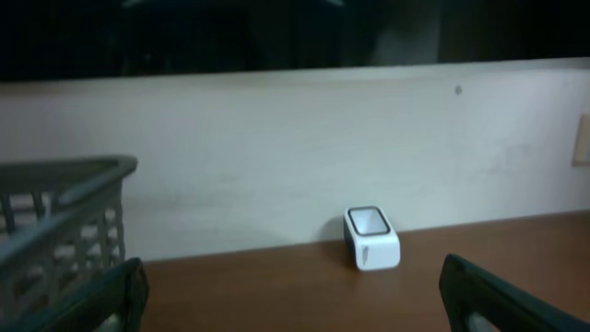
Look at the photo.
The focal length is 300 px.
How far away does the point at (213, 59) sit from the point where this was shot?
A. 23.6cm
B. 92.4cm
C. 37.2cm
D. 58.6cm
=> D. 58.6cm
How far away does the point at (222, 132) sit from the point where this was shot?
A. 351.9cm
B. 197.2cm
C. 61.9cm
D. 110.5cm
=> C. 61.9cm
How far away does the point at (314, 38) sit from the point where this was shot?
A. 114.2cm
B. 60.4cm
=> B. 60.4cm
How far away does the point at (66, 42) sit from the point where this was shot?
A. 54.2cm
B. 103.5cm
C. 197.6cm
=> A. 54.2cm
